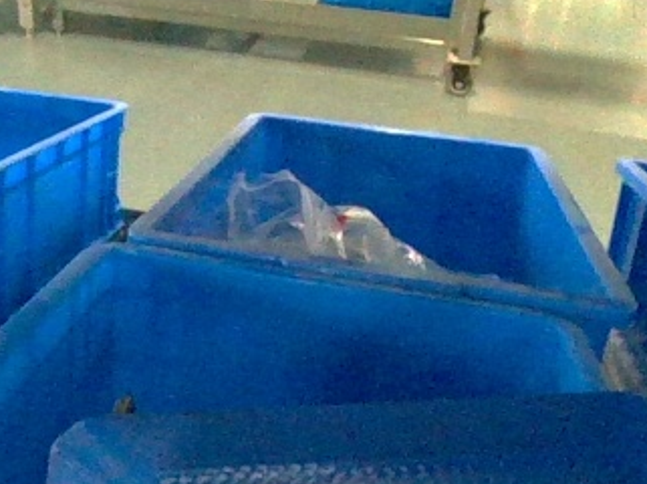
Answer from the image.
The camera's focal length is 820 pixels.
Query: distance from camera to the surface at (196, 390)?
(a) 57.6 cm (b) 37.5 cm
Result: a
Query: For the log: distance between the surface at (91, 265) and the surface at (196, 390)?
(a) 50.7 cm (b) 103.2 cm (c) 24.9 cm (d) 12.2 cm
Result: d
Query: please estimate depth for the surface at (426, 359)
(a) 31.2 cm (b) 55.1 cm (c) 171.8 cm (d) 97.3 cm
Result: b
Query: What's the depth to the surface at (91, 265)?
(a) 52.1 cm (b) 86.3 cm (c) 142.8 cm
Result: a
Query: Checking: how far is the surface at (426, 359) from the surface at (516, 202)?
(a) 24.0 cm (b) 46.3 cm (c) 12.4 cm (d) 6.4 cm
Result: b
Query: The surface at (248, 186) and the surface at (418, 355): which is further from the camera?
(a) the surface at (248, 186) (b) the surface at (418, 355)
Result: a
Query: closer one? the surface at (442, 370) / the surface at (516, 202)
(a) the surface at (516, 202) (b) the surface at (442, 370)
Result: b
Query: Straight-line distance, the surface at (442, 370) to the surface at (418, 355)? Report lengths in centimeters.
Result: 1.8 cm
